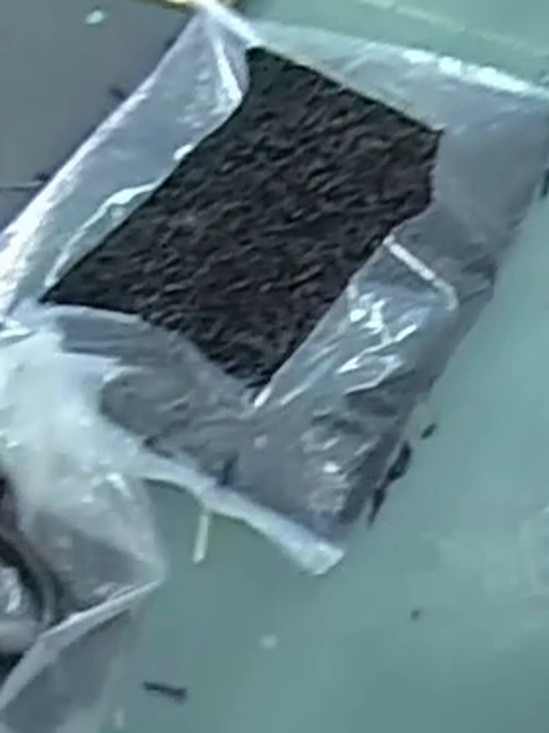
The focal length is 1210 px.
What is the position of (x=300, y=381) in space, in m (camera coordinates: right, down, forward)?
(0.011, 0.007, 0.541)

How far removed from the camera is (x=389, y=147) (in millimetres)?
617

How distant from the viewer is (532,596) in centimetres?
50.9

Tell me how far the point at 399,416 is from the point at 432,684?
123mm

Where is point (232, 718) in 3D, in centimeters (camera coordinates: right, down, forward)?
(-1.7, 14.1, 47.9)

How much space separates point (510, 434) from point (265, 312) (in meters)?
0.127

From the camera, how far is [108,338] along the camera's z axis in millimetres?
540

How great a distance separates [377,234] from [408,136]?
6.6cm

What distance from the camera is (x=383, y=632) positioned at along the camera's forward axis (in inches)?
19.66

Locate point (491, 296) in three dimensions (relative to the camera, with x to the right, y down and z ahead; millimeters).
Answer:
(102, -33, 582)

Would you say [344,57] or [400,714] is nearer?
[400,714]

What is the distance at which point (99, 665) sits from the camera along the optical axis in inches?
19.08

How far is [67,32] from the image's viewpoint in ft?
2.244

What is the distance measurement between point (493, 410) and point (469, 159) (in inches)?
5.41

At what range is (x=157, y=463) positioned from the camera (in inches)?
20.63

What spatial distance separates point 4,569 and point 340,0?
393 mm

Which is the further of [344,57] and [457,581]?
[344,57]

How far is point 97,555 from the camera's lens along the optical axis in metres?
0.480

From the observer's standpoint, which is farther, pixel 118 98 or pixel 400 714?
pixel 118 98

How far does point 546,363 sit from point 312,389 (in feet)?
0.377

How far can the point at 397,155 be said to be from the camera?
2.023 feet
